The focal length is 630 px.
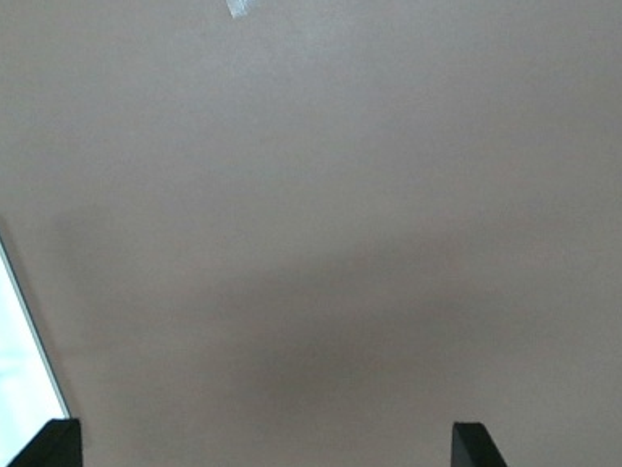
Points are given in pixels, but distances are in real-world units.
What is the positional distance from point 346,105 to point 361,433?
0.991ft

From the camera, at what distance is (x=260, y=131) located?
545mm

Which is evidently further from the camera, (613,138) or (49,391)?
(49,391)

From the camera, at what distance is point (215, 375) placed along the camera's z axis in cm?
58.6

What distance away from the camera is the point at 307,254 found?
0.564 meters

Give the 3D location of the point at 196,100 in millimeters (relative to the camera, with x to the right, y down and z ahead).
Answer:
(-100, -116, 541)

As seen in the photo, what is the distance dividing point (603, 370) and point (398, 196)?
0.249 m

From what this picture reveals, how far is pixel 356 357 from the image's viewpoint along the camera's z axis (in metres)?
0.580

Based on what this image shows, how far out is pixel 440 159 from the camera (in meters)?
0.546

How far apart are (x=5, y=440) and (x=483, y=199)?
0.495 m

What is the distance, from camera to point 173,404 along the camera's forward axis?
0.592 meters

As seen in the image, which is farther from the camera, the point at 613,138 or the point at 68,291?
the point at 68,291

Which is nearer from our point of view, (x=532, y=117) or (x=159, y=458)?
(x=532, y=117)

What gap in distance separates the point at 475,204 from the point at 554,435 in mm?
231

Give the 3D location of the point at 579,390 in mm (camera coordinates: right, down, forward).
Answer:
(246, 143, 581)

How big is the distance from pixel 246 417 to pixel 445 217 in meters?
0.260

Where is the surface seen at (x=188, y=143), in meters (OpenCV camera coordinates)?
(-0.108, -0.080, 0.548)

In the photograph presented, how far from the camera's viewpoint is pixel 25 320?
0.574 m

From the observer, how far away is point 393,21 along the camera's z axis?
52.6 cm

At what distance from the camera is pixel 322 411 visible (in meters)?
0.590

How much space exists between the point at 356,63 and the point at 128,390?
36.3 centimetres
